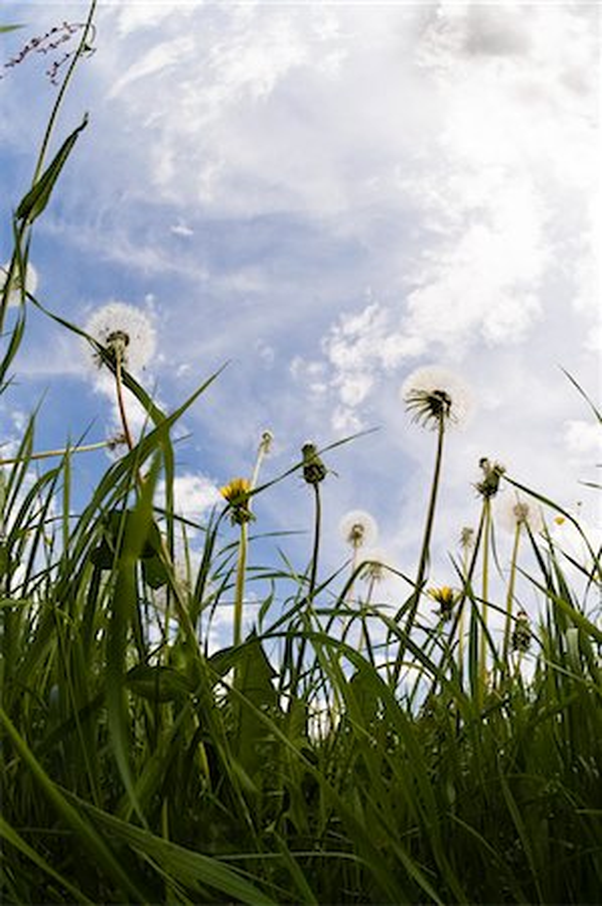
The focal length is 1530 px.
| camera range to the surface at (542, 741) | 52.9 centimeters. |
| the dandelion seed located at (437, 397) depth estimate | 90.2 centimeters. |
| distance from camera to the surface at (582, 758) | 51.6 centimeters. |
| lens-to-surface at (584, 733) distance | 51.7 centimeters. |
| line length the surface at (582, 758) to the dandelion seed located at (437, 397) | 40.9 centimeters. |
| estimated depth of the surface at (256, 683) | 53.0 centimeters. |
